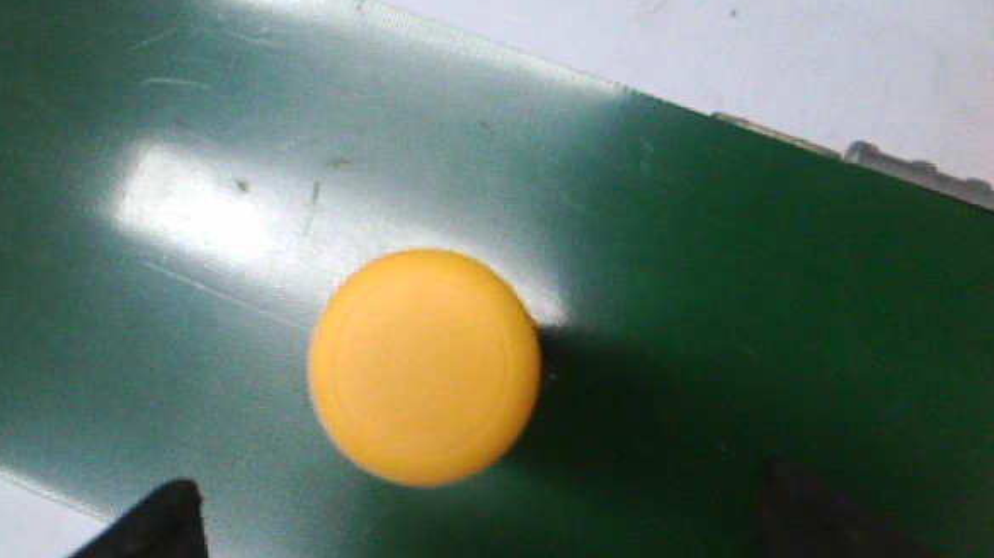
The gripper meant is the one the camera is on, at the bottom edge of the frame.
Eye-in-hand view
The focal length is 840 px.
Prompt: what correction lines the end effector up with the yellow button at (x=426, y=351)? horizontal and vertical
Roughly is fine.
Response: 10 millimetres left and 22 millimetres up, roughly.

